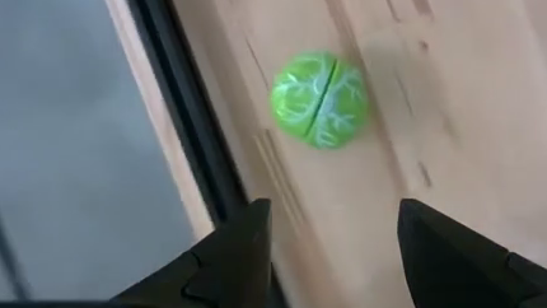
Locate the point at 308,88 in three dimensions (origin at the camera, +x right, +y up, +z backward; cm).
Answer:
(1.8, 3.2, -20.3)

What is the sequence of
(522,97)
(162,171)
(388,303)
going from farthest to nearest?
(162,171) > (388,303) > (522,97)

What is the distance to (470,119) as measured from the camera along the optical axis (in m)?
0.211

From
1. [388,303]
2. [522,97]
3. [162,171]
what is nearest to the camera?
[522,97]

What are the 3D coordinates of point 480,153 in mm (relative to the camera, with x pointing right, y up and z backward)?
(110, 0, -211)

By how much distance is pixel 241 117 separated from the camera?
0.259m

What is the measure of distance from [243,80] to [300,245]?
10.7 centimetres

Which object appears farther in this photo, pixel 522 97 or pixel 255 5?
pixel 255 5

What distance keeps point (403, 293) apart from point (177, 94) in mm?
177

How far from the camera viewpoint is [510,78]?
20.1cm

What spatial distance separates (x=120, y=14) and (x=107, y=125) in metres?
1.100

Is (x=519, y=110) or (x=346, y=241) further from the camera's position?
(x=346, y=241)

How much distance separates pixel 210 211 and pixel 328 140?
8.8cm

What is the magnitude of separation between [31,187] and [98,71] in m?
0.473

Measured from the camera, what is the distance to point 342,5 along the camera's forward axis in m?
0.229

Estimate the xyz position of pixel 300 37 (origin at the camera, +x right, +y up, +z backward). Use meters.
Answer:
(0.016, 0.068, -0.239)

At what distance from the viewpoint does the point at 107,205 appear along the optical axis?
4.379 feet

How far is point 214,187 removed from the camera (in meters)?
0.249

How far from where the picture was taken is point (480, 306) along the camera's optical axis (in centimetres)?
6.5

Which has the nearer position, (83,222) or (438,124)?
(438,124)

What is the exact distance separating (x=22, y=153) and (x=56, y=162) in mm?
134

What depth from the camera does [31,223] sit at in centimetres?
143.7

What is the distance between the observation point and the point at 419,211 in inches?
3.70
